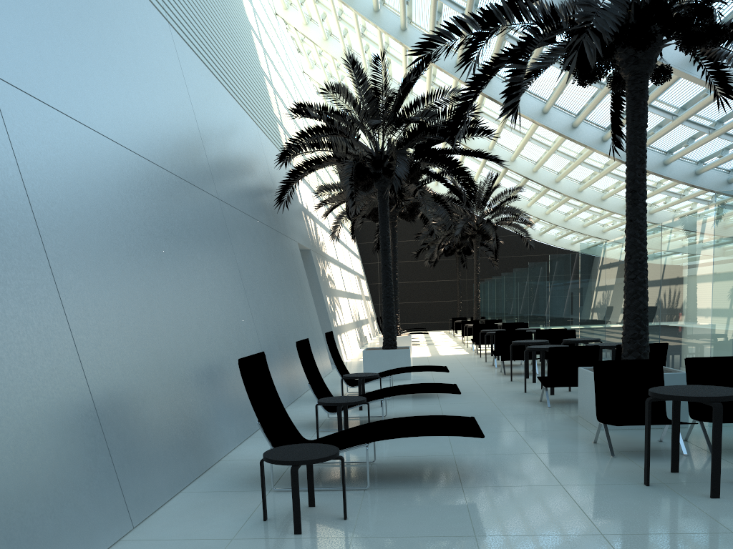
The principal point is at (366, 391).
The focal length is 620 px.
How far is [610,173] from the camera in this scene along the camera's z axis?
21.3 m

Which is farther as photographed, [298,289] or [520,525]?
[298,289]

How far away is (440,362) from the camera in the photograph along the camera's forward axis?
16.7m

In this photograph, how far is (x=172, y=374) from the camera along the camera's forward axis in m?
5.91

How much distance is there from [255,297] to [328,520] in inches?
234

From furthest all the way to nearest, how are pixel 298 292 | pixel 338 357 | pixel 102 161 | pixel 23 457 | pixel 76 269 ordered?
pixel 298 292 → pixel 338 357 → pixel 102 161 → pixel 76 269 → pixel 23 457

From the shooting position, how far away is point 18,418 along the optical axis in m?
3.62

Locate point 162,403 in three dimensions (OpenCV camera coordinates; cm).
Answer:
(-182, 12, 555)

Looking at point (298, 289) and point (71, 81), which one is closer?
point (71, 81)

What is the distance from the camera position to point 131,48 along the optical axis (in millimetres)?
7081

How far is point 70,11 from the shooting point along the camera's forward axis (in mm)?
5721

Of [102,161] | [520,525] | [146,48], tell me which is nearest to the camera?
[520,525]

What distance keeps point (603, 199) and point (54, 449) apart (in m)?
24.4

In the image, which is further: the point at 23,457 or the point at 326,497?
the point at 326,497

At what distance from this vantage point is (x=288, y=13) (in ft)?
79.2

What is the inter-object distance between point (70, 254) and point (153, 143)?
2957 millimetres

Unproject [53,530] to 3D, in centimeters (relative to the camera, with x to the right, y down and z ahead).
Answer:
(-184, 82, 367)

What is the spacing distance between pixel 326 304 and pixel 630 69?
1136 centimetres

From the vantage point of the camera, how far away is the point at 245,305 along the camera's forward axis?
9139mm

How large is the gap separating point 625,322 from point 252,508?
5223mm

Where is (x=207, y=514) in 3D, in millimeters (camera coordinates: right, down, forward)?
(-1225, 958, 4821)

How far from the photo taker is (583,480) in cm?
532

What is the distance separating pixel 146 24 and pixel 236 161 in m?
3.18
